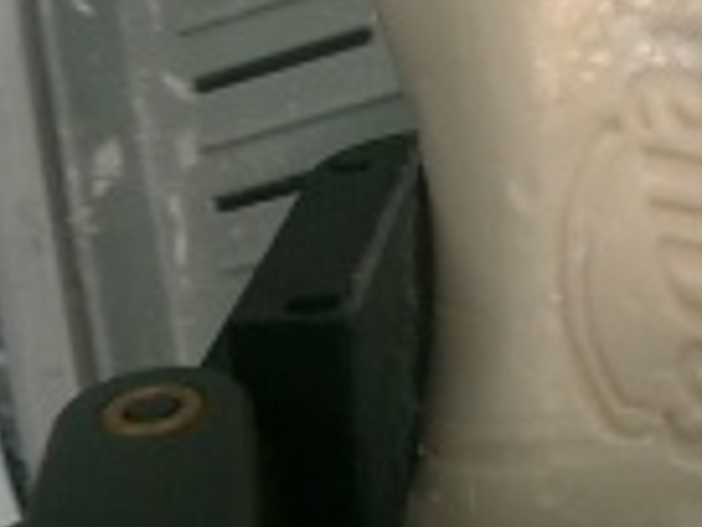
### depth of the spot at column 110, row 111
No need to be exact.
The spot at column 110, row 111 sits about 15 cm away.

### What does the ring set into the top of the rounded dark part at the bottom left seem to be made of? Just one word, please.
Metal

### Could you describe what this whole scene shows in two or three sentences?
This is a close-up view with a smooth cream-coloured object filling the right side, bearing a raised, embossed design. Dark gripper parts reach up from the bottom, one of them with a brass-coloured ring on top. Behind them on the left is a grey surface with dark slanted slots or grooves.

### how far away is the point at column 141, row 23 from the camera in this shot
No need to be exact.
I'd estimate 15 cm.

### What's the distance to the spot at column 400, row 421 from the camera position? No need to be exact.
Its depth is about 8 cm.

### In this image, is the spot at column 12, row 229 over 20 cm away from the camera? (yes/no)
No

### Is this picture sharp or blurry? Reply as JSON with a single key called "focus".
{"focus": "blurry"}

